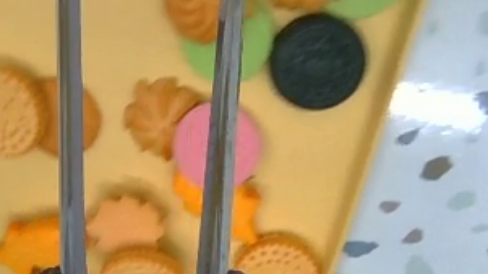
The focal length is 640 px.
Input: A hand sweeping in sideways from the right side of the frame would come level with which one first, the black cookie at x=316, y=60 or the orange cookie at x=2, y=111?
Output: the black cookie
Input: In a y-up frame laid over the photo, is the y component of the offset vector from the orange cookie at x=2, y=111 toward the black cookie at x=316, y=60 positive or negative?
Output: positive
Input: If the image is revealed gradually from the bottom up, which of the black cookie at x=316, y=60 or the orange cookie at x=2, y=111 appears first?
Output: the orange cookie
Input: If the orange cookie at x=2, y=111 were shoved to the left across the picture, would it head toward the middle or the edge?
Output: the edge
